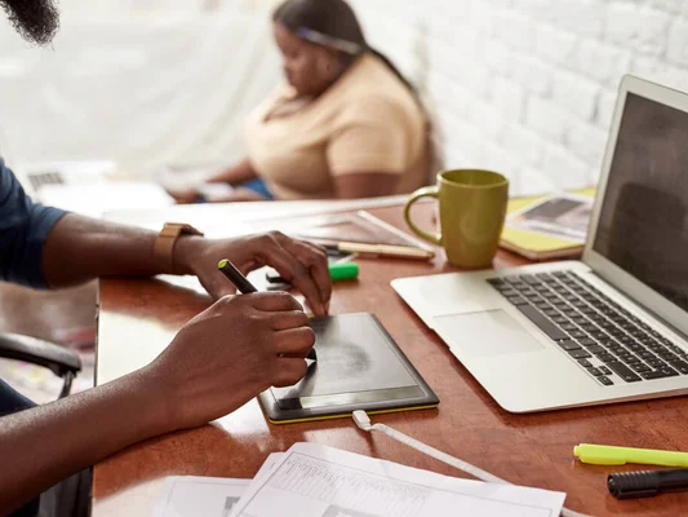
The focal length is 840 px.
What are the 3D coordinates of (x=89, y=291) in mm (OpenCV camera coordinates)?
(-599, 78, 1991)

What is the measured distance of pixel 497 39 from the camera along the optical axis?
1979 millimetres

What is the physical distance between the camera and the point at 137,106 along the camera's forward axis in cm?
333

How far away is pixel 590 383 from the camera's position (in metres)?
0.83

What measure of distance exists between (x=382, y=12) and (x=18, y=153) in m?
1.51

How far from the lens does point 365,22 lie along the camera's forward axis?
10.0 ft

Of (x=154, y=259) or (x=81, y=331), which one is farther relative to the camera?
(x=81, y=331)

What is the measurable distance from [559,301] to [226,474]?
49 centimetres

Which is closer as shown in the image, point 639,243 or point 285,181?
point 639,243

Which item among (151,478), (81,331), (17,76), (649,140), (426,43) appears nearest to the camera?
(151,478)

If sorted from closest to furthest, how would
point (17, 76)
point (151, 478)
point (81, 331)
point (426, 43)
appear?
point (151, 478) < point (81, 331) < point (426, 43) < point (17, 76)

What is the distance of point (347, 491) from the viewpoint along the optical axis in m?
0.68

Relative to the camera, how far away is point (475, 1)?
82.1 inches

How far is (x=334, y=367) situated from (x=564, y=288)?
1.12 ft

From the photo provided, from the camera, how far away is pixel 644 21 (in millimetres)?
1385

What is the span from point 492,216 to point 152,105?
2.49 metres

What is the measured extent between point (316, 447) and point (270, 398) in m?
0.09

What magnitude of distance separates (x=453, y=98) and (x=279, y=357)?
63.6 inches

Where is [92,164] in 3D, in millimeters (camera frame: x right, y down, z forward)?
(-761, -283, 2557)

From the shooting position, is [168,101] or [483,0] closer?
[483,0]

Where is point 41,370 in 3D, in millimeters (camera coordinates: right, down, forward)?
(-672, 249, 1885)

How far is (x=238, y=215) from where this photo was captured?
4.44ft

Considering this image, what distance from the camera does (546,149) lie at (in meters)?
1.78
